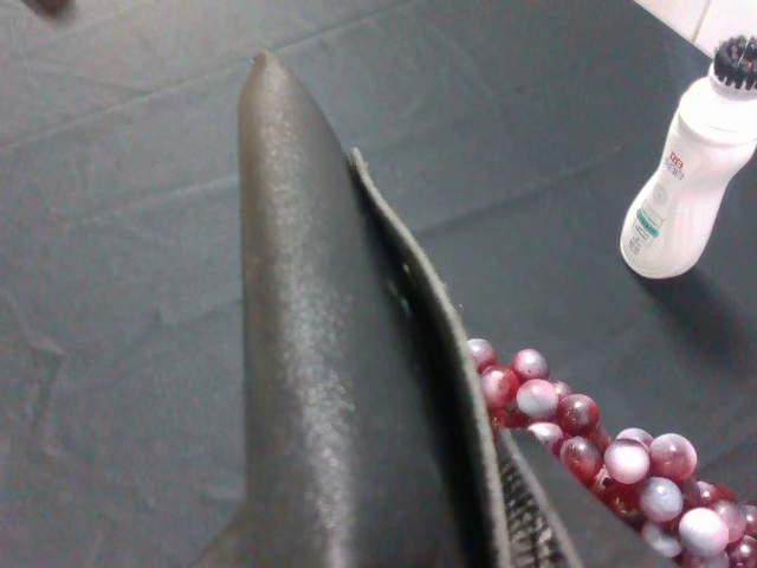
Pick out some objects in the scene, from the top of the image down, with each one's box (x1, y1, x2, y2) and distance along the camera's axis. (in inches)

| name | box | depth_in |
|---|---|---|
| white plastic bottle | [620, 37, 757, 278] | 13.5 |
| red bead bunch | [468, 338, 757, 568] | 11.9 |

